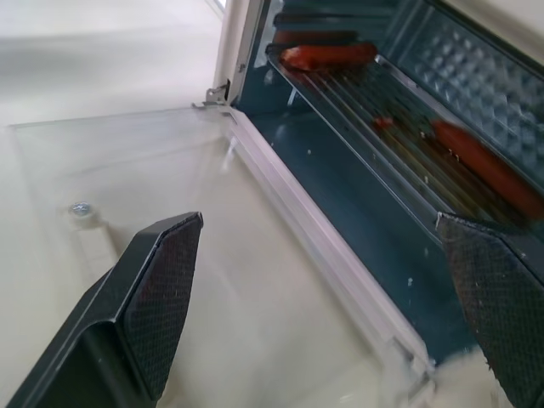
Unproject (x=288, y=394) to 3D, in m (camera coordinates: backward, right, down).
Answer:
(-0.191, 0.012, 0.110)

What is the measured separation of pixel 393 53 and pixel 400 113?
0.296 feet

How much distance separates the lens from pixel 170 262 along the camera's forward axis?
0.253ft

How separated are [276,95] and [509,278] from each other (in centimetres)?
28.3

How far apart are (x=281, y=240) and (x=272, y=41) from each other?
16.2 cm

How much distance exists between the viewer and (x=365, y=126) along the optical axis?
289 millimetres

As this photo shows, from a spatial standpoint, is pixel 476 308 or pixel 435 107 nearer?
pixel 476 308

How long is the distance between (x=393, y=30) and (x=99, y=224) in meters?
0.35

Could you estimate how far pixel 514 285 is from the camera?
67 millimetres

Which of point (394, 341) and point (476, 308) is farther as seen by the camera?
point (394, 341)

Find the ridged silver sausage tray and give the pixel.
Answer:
[399, 153]

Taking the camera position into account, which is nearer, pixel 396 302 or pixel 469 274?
pixel 469 274

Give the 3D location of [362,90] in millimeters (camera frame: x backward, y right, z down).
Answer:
(-330, 94, -112)

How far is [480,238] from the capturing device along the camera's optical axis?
3.12 inches

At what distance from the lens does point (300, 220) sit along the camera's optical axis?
0.820 ft

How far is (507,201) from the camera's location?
281 millimetres

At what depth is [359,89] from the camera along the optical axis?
1.075 feet

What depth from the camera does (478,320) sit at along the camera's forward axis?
0.08 metres
